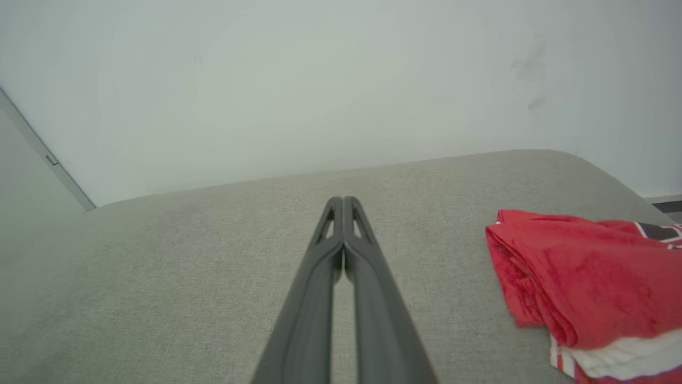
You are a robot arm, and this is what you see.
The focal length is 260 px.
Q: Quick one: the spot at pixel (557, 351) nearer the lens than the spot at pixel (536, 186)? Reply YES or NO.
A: YES
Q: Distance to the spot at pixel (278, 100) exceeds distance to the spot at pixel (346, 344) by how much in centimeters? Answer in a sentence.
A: The spot at pixel (278, 100) is farther from the camera than the spot at pixel (346, 344) by 40.8 cm.
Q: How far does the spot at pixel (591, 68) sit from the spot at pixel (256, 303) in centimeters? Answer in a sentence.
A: A string stretched from the spot at pixel (256, 303) to the spot at pixel (591, 68) would measure 77.0 cm.
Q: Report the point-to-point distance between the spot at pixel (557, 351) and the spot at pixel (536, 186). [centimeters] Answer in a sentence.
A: The direct distance between the spot at pixel (557, 351) and the spot at pixel (536, 186) works out to 23.9 cm.
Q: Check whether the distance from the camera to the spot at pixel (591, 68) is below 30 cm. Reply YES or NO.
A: NO
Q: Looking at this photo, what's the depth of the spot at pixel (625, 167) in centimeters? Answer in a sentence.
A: The spot at pixel (625, 167) sits 61.8 cm from the camera.
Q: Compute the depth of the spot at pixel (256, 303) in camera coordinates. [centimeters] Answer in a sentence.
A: Along the camera's viewing axis, the spot at pixel (256, 303) is 27.2 cm out.
